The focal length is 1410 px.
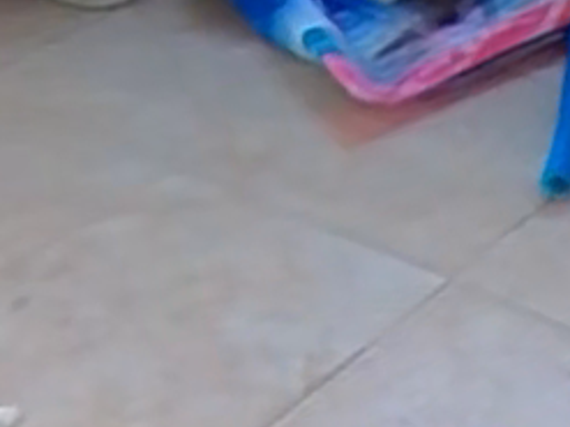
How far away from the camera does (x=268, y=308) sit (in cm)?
106.6

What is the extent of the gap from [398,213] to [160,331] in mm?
226

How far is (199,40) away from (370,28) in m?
0.18

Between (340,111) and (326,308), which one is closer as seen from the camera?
(326,308)

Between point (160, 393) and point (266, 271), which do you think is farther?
point (266, 271)

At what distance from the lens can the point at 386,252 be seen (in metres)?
1.12

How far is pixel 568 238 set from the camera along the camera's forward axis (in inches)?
43.06

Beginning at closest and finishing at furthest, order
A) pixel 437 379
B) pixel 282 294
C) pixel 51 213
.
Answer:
pixel 437 379 < pixel 282 294 < pixel 51 213

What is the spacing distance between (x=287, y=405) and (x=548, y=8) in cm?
59.8

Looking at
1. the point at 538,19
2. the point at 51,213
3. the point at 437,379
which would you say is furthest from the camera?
the point at 538,19

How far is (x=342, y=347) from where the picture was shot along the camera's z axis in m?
1.02

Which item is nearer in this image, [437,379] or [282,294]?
[437,379]

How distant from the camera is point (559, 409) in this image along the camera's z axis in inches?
36.88

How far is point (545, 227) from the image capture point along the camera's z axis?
1.12 metres

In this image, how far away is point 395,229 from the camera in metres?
1.15

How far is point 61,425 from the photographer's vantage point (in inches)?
38.34

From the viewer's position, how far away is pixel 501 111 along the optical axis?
4.196 ft

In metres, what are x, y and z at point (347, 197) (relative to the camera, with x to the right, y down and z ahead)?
(0.053, -0.014, 1.203)

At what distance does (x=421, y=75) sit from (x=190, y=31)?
1.034 ft

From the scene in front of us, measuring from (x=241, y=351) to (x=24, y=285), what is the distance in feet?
0.68

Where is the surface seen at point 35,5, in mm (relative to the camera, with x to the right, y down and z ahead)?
(-271, -227, 1576)

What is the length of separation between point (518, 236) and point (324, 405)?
244mm

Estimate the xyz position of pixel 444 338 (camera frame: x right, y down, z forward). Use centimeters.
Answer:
(11.4, 9.0, 100.7)
